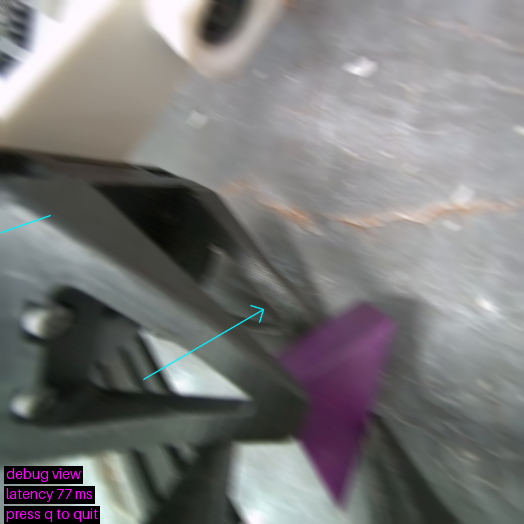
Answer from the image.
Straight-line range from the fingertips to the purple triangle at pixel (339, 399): 17 mm.
